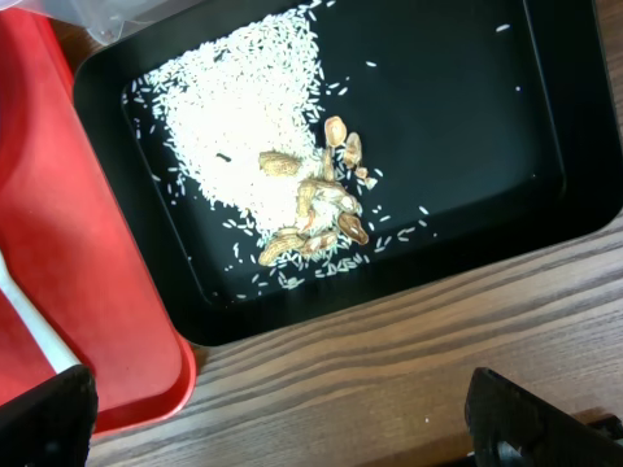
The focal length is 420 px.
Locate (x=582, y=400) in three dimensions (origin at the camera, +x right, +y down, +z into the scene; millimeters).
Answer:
(188, 116, 306)

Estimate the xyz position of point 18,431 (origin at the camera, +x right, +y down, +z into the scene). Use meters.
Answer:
(-0.048, 0.032, 0.065)

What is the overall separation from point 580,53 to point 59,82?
304mm

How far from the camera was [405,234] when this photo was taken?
277 mm

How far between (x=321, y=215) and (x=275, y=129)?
0.062 metres

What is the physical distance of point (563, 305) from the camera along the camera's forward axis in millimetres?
289

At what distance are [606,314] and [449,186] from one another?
0.453 ft

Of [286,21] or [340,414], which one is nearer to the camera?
[286,21]

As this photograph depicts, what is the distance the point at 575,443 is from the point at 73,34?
0.308 m

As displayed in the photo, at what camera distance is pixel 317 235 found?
10.86 inches

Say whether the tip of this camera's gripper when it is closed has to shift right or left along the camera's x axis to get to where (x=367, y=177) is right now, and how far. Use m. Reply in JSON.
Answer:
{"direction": "right", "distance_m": 0.042}

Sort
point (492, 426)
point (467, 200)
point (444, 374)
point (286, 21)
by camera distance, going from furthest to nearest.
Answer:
point (444, 374) → point (467, 200) → point (286, 21) → point (492, 426)

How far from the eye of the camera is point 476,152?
0.264 m

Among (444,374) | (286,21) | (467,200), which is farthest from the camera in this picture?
(444,374)

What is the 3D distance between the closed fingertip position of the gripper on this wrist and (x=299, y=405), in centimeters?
23.9

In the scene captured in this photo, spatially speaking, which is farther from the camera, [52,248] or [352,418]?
[352,418]

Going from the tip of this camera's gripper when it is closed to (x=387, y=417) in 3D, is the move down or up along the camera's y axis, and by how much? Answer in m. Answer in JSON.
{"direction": "down", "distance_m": 0.101}

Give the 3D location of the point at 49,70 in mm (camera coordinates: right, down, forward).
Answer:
(-169, -106, 258)

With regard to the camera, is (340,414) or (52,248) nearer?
(52,248)

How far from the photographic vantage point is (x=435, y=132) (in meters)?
0.262

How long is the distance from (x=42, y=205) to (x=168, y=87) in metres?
0.124

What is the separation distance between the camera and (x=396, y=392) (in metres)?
0.309

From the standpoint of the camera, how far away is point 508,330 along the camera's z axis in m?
0.295

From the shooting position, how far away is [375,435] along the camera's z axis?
31.8 cm

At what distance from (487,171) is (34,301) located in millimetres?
328

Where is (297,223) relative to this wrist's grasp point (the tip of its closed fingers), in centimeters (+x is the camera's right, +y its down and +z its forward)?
(-0.2, -4.1, 17.9)

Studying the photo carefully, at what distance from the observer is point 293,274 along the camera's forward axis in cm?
28.6
